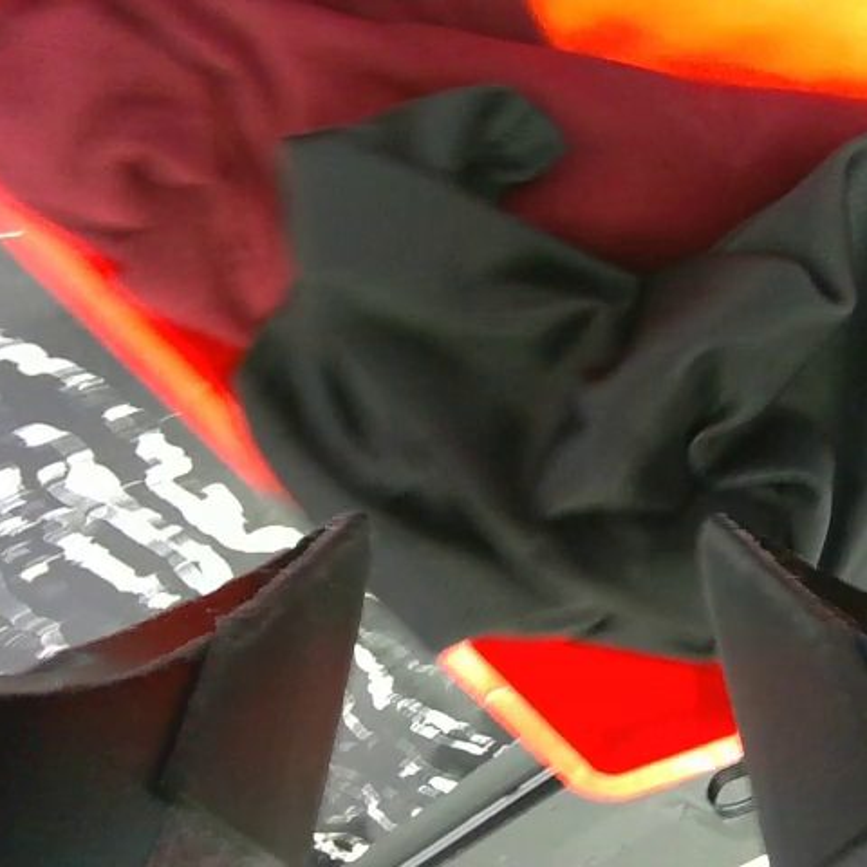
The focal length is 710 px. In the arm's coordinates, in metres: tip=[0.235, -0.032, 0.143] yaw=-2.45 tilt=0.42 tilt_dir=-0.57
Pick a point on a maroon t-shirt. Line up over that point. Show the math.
Maroon t-shirt: at (136, 145)
Spot straight below the gripper: (539, 509)
Gap right in the image ≈ -0.096 m
Gap up in the image ≈ 0.073 m
Image right, in the arm's axes = (cos(yaw), sin(yaw)) = (cos(-2.45), sin(-2.45)) = (-0.770, -0.638)
Image up, in the arm's axes = (-sin(yaw), cos(yaw)) = (0.638, -0.770)
Move = gap right · image right + gap up · image up = -0.096 · (-0.770, -0.638) + 0.073 · (0.638, -0.770) = (0.120, 0.005) m
Goal = tip + move = (0.235, -0.032) + (0.120, 0.005) = (0.355, -0.027) m
Distance to move = √(0.120² + 0.005²) = 0.120 m
Lined up to begin with (within 0.02 m)? 0.120 ≥ 0.02, so no
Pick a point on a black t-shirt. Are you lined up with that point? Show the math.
Black t-shirt: at (553, 398)
Spot straight below the gripper: (539, 509)
Gap right in the image ≈ 0.001 m
Gap up in the image ≈ 0.022 m
Image right, in the arm's axes = (cos(yaw), sin(yaw)) = (cos(-2.45), sin(-2.45)) = (-0.770, -0.638)
Image up, in the arm's axes = (-sin(yaw), cos(yaw)) = (0.638, -0.770)
Move = gap right · image right + gap up · image up = 0.001 · (-0.770, -0.638) + 0.022 · (0.638, -0.770) = (0.013, -0.018) m
Goal = tip + move = (0.235, -0.032) + (0.013, -0.018) = (0.248, -0.050) m
Distance to move = √(0.013² + (-0.018)²) = 0.022 m
Lined up (within 0.02 m)? 0.022 ≥ 0.02, so no
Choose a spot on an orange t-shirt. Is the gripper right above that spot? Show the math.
Orange t-shirt: at (770, 35)
Spot straight below the gripper: (539, 509)
Gap right in the image ≈ 0.042 m
Gap up in the image ≈ 0.093 m
Image right, in the arm's axes = (cos(yaw), sin(yaw)) = (cos(-2.45), sin(-2.45)) = (-0.770, -0.638)
Image up, in the arm's axes = (-sin(yaw), cos(yaw)) = (0.638, -0.770)
Move = gap right · image right + gap up · image up = 0.042 · (-0.770, -0.638) + 0.093 · (0.638, -0.770) = (0.027, -0.098) m
Goal = tip + move = (0.235, -0.032) + (0.027, -0.098) = (0.262, -0.130) m
Distance to move = √(0.027² + (-0.098)²) = 0.102 m
Lined up (within 0.02 m)? 0.102 ≥ 0.02, so no
